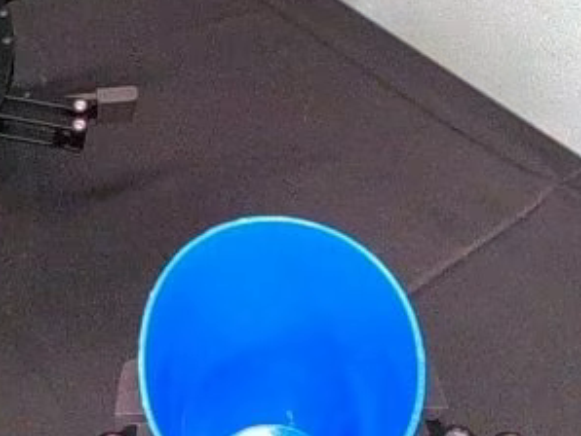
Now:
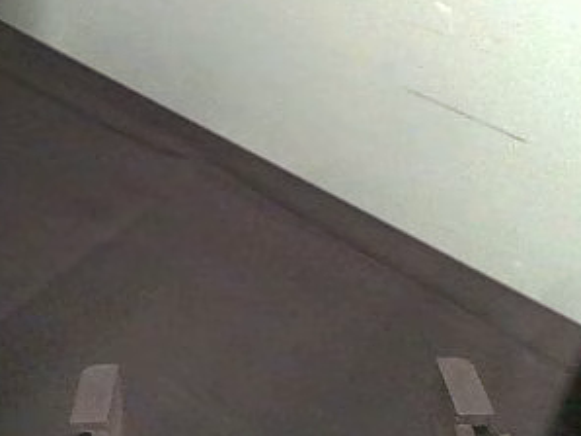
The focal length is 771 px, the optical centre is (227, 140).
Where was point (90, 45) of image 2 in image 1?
[401, 19]
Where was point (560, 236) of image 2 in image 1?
out of view
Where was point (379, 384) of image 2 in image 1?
out of view
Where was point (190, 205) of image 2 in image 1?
[546, 229]
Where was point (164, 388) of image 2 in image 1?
[527, 431]
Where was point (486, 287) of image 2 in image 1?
out of view
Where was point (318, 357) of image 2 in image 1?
out of view
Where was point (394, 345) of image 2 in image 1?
out of view
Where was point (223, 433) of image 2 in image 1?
out of view
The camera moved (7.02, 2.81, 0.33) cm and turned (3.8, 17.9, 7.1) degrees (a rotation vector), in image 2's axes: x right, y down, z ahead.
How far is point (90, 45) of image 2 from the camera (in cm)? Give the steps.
Same point in image 1: (401, 19)
Lens distortion: small
With the camera's turn undone = (401, 19) rotated by (-3.8, -17.9, -7.1) degrees = (144, 68)
Disparity in x = 144 - 90 = 54 px
Pixels from centre = 144 - 227 = -83 px
Depth = (focal length * move right - pixels from centre * move ahead) / disparity = (771 * 7.02 - (-83) * 0.33) / 54 = (5412.42 - (-27.39)) / 54 = 5439.81 / 54 = 100.7 cm
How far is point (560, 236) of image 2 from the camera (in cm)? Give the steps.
Same point in image 1: out of view, so can't triangulate
Depth ~ 69.9 cm
